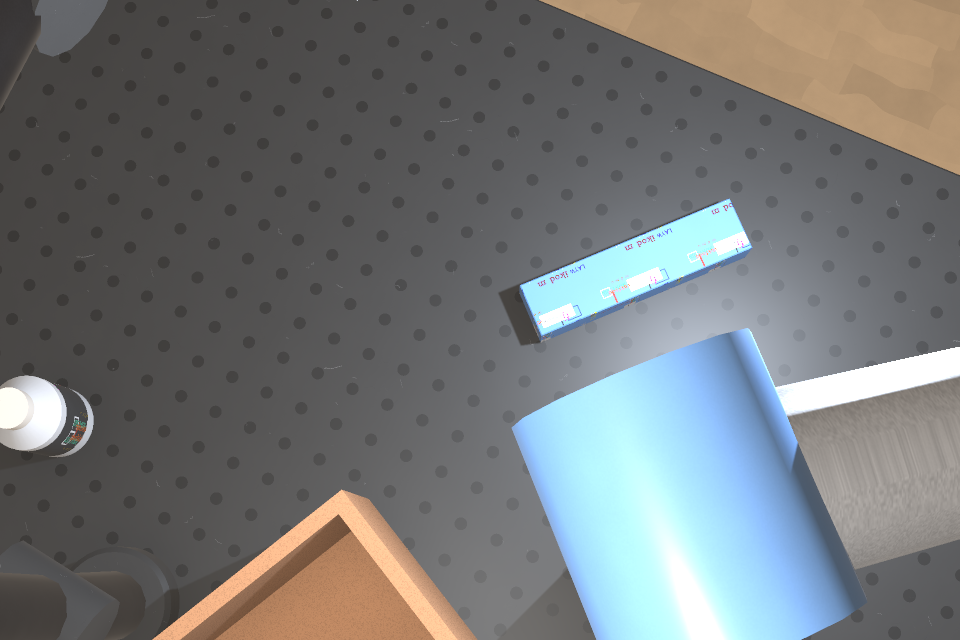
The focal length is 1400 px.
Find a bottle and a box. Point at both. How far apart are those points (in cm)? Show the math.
Bottle: at (43, 417), depth ≈ 102.9 cm
Box: at (635, 270), depth ≈ 108.9 cm
Gap across the image ≈ 45.6 cm
Depth gap = 108.9 - 102.9 = 6.0 cm
Straight-line distance = sqrt(gap across the image^2 + depth gap^2) = sqrt(45.6^2 + 6.0^2) = 46.0 cm
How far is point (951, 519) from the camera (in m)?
0.517
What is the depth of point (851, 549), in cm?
49.9
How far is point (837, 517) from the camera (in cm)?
48.9
